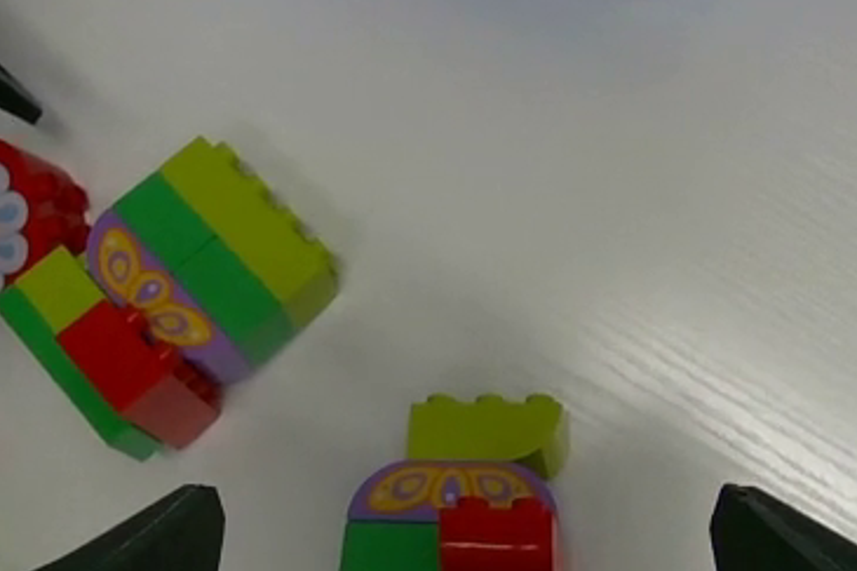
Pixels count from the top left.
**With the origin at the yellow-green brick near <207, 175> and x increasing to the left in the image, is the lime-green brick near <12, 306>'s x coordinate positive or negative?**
positive

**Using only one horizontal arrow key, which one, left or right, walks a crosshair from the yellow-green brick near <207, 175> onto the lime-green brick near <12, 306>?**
left

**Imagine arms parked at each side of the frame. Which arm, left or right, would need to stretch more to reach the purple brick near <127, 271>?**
right

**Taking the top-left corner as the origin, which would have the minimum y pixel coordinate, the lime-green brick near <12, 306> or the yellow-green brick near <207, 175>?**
the yellow-green brick

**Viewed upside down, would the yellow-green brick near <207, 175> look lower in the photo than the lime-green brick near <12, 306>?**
yes

